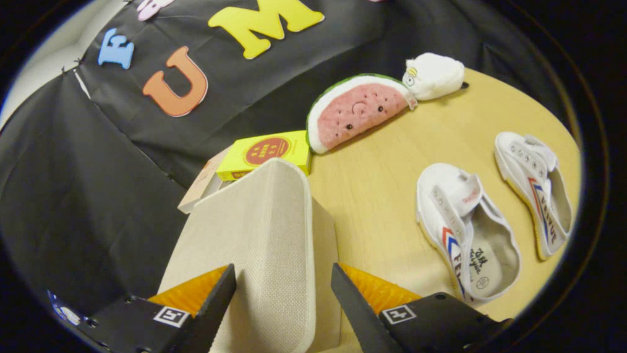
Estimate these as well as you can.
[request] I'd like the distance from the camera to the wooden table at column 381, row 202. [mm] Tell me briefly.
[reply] Close to 326 mm.
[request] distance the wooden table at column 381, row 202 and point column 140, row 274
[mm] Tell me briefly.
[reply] Estimated: 1035 mm.
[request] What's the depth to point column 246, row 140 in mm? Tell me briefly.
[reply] Somewhere near 582 mm.
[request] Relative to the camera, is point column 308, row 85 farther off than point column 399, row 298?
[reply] yes
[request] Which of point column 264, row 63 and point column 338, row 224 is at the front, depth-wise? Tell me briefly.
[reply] Going with point column 338, row 224.
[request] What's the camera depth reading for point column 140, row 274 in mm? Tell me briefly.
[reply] Somewhere near 531 mm.
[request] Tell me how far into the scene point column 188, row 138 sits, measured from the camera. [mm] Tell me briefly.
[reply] Depth: 755 mm.
